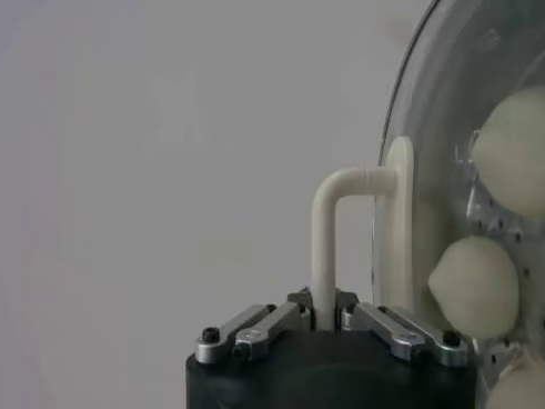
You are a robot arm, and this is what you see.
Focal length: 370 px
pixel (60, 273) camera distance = 504 mm
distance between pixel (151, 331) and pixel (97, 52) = 390 mm
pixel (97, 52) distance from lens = 533 mm
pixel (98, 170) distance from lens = 516 mm
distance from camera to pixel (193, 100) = 522 mm
